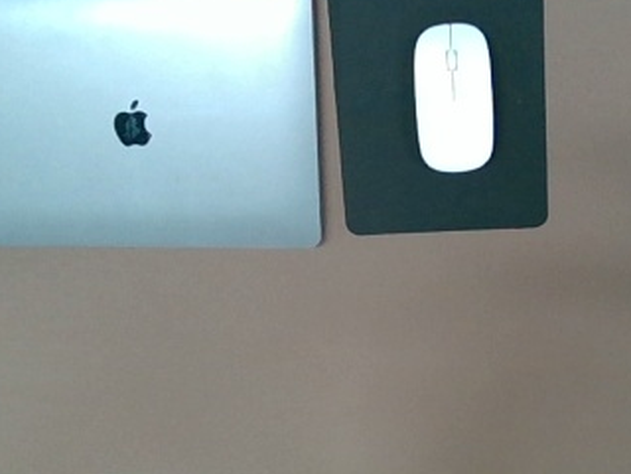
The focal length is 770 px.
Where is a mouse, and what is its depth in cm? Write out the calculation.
Location: (448, 99)
Edges: (450, 22), (458, 172)
Span in pixels = √((458 - 450)² + (172 - 22)²) = 150 px
Physical span ≈ 11.4 cm
Distance = focal length × physical span / span in pixels = 770 × 11.4 / 150 = 58.5 cm
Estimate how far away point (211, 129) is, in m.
0.612
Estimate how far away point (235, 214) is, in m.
0.629
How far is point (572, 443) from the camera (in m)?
0.664
